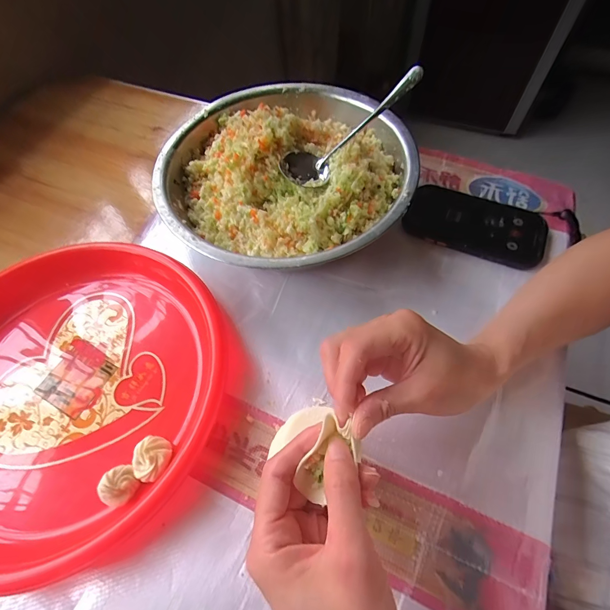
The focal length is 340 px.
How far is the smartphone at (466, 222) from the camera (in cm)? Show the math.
Edges: (407, 208), (546, 246)
Actual size across the view: about 16.6 cm
Size in the image = sqrt((546 - 407)^2 + (246 - 208)^2) = 144 px
Depth = focal length * actual size / size in the image = 340 * 16.6 / 144 = 39.2 cm
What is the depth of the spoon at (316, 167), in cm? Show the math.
Edges: (281, 172), (423, 73)
Actual size across the view: about 17.8 cm
Size in the image = sqrt((423 - 281)^2 + (172 - 73)^2) = 173 px
Depth = focal length * actual size / size in the image = 340 * 17.8 / 173 = 35.0 cm
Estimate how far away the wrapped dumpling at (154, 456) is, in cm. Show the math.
Edges: (152, 435), (152, 482)
Actual size across the view: about 3.9 cm
Size in the image = 482 - 435 = 47 px
Depth = focal length * actual size / size in the image = 340 * 3.9 / 47 = 28.2 cm
